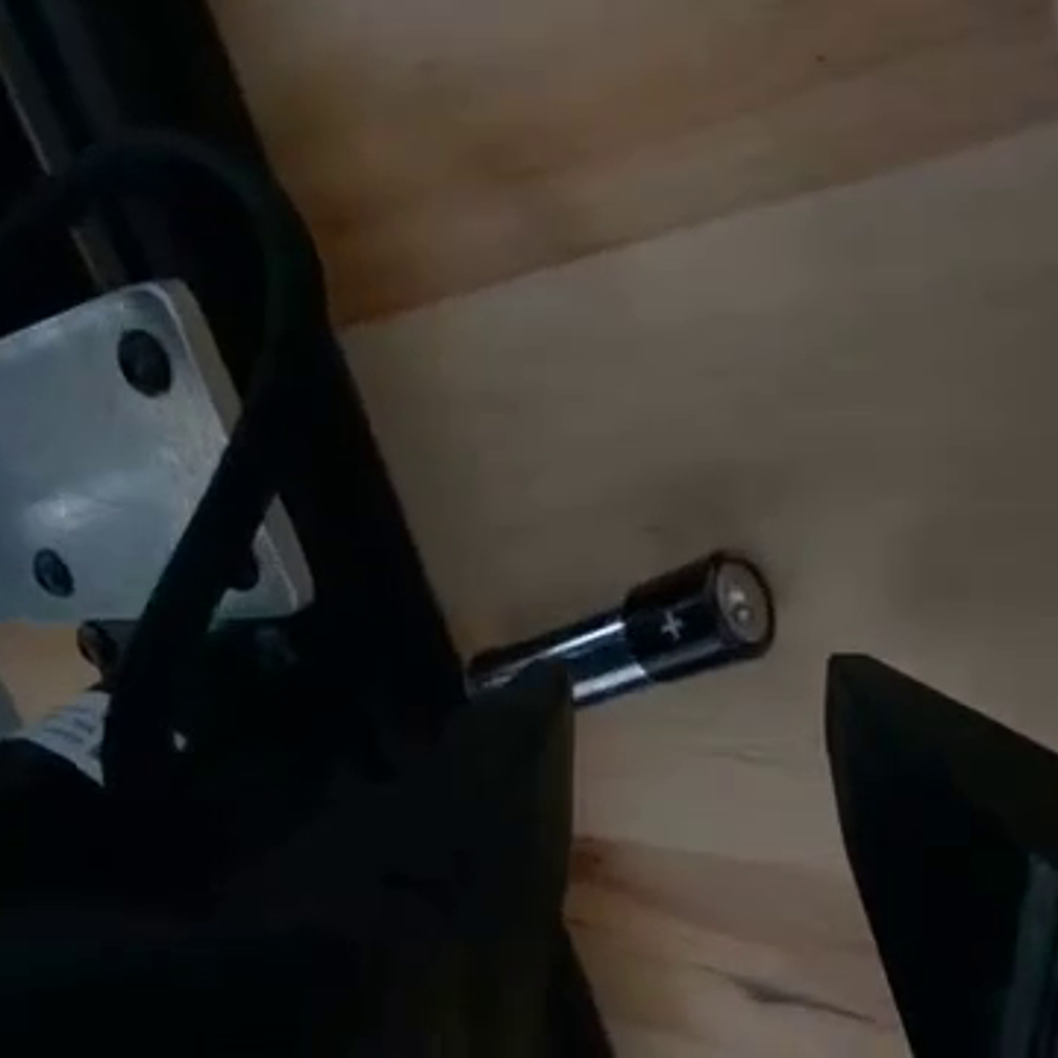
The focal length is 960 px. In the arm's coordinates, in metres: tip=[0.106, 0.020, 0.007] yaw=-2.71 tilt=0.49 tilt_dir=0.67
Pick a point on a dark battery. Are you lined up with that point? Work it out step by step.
Dark battery: pixel (630, 636)
Where the gripper would land: (725, 653)
Error right in the image ~ -0.013 m
Error up in the image ~ -0.001 m
Image right, in the arm's axes = (cos(yaw), sin(yaw)) = (cos(-2.71), sin(-2.71)) = (-0.908, -0.418)
Image up, in the arm's axes = (-sin(yaw), cos(yaw)) = (0.418, -0.908)
Move = error right * image right + error up * image up = -0.013 * (-0.908, -0.418) + (-0.001) * (0.418, -0.908) = (0.011, 0.006) m
Goal = tip + move = (0.106, 0.020) + (0.011, 0.006) = (0.117, 0.026) m
Length of the move = sqrt(0.011**2 + 0.006**2) = 0.013 m
Lined up (within 0.02 m)? 0.013 < 0.02, so yes
